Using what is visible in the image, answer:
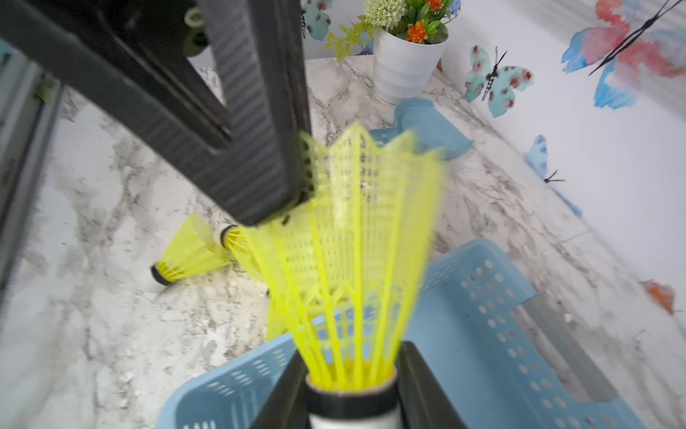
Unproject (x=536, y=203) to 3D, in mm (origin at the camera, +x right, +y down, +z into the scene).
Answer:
(310, -16, 413)

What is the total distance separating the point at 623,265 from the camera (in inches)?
14.52

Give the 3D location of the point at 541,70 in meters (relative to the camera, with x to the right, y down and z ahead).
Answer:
(0.323, -0.218, 0.415)

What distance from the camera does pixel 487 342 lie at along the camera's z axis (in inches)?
11.30

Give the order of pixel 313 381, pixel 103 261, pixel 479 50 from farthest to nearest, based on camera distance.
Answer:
1. pixel 479 50
2. pixel 103 261
3. pixel 313 381

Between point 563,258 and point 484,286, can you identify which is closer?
point 484,286

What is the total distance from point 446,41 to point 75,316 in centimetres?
57.6

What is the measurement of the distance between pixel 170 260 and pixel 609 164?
1.862 ft

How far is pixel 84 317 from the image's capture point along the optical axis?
258 mm

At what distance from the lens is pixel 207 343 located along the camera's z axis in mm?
258

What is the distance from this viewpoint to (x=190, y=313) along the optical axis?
27.0 cm

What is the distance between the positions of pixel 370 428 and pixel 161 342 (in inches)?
10.54

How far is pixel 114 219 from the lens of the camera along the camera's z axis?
1.034 ft

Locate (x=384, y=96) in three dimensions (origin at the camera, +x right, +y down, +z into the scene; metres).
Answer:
(0.082, -0.212, 0.501)

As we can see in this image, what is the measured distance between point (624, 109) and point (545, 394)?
0.352 meters

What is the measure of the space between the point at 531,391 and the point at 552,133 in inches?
14.39

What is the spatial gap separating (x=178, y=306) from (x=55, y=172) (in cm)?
24.8

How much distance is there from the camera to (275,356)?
20.8cm

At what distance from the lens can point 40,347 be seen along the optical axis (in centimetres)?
24.2

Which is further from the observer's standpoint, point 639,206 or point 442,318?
point 639,206

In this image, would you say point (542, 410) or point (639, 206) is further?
point (639, 206)

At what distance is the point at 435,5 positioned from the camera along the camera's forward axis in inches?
15.88

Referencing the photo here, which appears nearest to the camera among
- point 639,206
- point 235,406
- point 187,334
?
point 235,406
